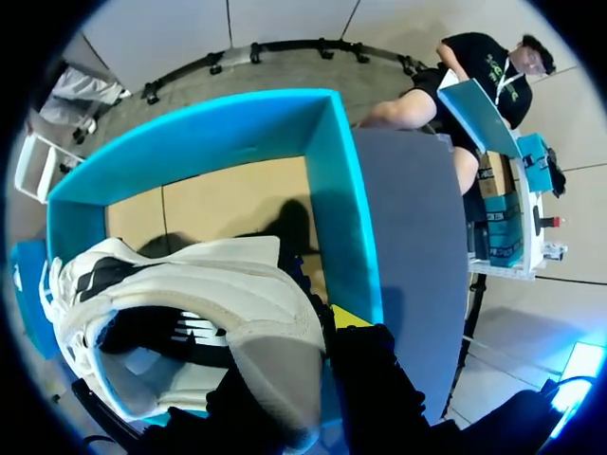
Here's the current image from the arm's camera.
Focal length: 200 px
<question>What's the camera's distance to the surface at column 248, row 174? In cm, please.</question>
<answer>24.5cm</answer>
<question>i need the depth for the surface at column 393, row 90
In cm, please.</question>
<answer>122.5cm</answer>
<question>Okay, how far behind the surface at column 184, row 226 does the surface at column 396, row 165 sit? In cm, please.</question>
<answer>7.4cm</answer>
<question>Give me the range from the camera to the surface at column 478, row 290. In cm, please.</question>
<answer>127.3cm</answer>
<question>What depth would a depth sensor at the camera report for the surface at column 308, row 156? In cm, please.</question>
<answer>23.7cm</answer>
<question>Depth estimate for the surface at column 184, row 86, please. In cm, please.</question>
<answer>87.7cm</answer>
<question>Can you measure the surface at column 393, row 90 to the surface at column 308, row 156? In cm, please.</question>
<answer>158.2cm</answer>
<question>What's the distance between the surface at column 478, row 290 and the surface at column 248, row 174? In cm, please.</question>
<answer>192.2cm</answer>
